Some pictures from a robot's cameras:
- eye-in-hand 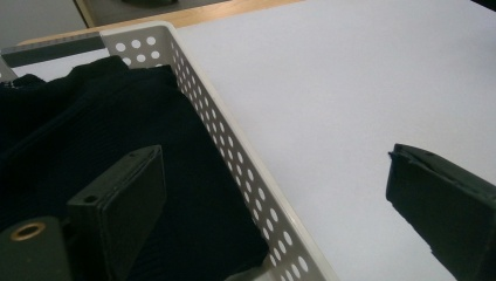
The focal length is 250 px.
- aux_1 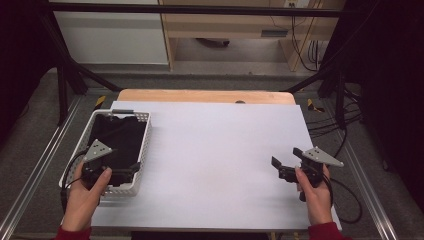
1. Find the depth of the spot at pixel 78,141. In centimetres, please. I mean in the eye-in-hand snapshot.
20.4 cm from the camera.
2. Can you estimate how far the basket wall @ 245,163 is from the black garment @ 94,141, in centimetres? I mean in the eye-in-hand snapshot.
It comes to 13.5 cm.
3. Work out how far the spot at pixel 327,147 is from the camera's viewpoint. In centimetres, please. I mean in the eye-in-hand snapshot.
Estimated at 26.5 cm.
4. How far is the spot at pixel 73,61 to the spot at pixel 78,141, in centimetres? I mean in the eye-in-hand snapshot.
About 19.6 cm.
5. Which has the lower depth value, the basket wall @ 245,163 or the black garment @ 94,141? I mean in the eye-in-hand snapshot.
The basket wall is closest.
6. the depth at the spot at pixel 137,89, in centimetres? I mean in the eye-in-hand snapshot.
About 23.0 cm.
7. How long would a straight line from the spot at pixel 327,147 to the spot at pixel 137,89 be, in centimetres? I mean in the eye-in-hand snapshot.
Looks like 19.5 cm.
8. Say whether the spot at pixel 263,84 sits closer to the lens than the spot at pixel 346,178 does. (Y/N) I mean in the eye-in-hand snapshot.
N.
